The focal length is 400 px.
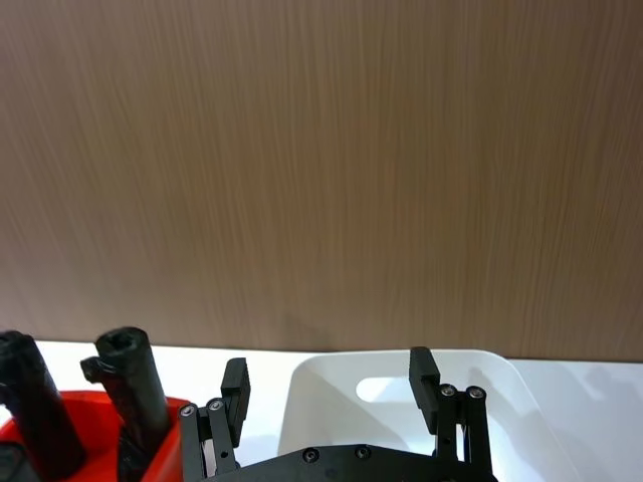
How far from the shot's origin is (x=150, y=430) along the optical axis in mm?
345

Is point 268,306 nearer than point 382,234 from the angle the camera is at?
No

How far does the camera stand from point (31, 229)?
0.534 meters

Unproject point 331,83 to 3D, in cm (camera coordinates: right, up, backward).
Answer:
(1.2, 16.0, -40.1)

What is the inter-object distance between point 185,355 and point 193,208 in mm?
226

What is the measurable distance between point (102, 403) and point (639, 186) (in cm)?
58.8

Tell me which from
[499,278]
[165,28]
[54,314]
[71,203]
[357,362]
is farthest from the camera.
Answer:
[54,314]

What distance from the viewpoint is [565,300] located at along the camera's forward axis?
0.465 meters

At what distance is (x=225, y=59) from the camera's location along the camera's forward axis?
40.5cm

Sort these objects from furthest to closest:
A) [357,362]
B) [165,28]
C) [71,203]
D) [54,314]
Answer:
[54,314], [71,203], [165,28], [357,362]

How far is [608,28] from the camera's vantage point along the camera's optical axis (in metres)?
0.347

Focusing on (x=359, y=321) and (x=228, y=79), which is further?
(x=359, y=321)

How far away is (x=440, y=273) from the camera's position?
474mm

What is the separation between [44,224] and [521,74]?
599 mm

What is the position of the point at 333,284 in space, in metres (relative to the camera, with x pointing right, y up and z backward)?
(0.017, -0.055, -0.502)

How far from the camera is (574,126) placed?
38.4 centimetres

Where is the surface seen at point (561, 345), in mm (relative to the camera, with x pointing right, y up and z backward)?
(303, -131, -492)

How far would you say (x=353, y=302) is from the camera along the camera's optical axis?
0.510 m

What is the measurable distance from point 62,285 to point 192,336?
0.662 ft

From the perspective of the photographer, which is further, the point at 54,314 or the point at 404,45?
the point at 54,314

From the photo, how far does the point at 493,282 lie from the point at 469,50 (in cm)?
25.8

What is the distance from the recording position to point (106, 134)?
459 mm

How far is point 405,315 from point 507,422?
18.4 centimetres
